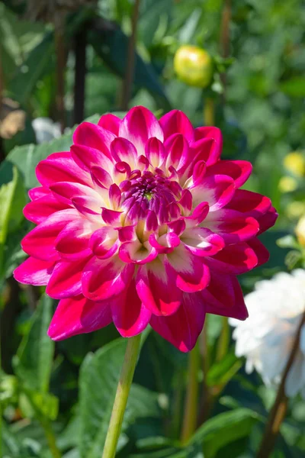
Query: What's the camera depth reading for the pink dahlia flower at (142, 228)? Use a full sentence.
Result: The image puts the pink dahlia flower at (142, 228) at a depth of 46.3 cm.
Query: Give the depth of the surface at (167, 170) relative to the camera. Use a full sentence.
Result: Relative to the camera, the surface at (167, 170) sits at a depth of 48.0 cm.
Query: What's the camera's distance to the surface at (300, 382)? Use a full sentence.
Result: Along the camera's viewing axis, the surface at (300, 382) is 58.5 cm out.
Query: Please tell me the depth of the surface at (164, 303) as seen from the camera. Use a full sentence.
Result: Looking through the camera, the surface at (164, 303) is about 44.5 cm away.
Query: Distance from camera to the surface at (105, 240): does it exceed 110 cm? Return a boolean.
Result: false
